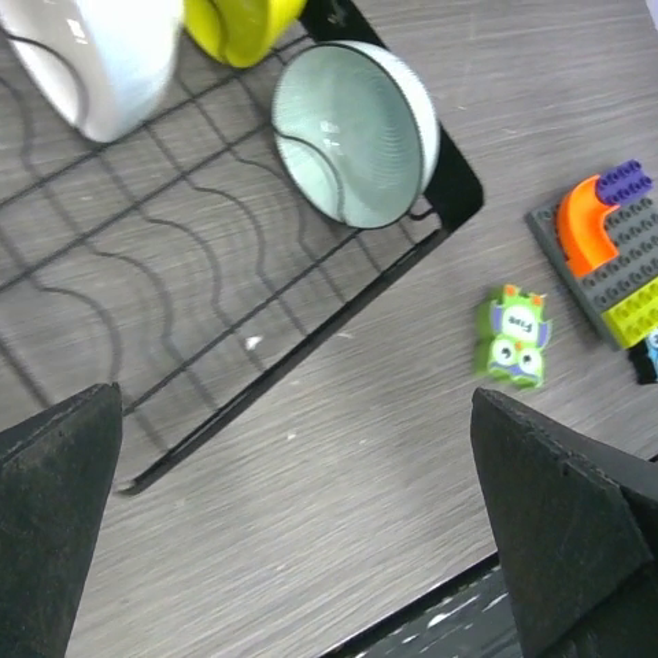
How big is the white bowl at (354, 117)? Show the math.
True size ≈ 10.7 cm
Opposite edges: (304, 52), (408, 209)
Size in pixels = √((408 - 304)² + (209 - 52)²) = 188 px
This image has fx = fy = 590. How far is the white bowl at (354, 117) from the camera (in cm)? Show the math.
Distance from the camera = focal length × true size / size in pixels = 590 × 10.7 / 188 = 33.6 cm
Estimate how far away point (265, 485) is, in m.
0.359
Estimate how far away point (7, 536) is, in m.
0.092
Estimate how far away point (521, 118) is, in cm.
49.8
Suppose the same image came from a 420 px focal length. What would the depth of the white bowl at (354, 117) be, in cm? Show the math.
Distance from the camera = focal length × true size / size in pixels = 420 × 10.7 / 188 = 23.9 cm
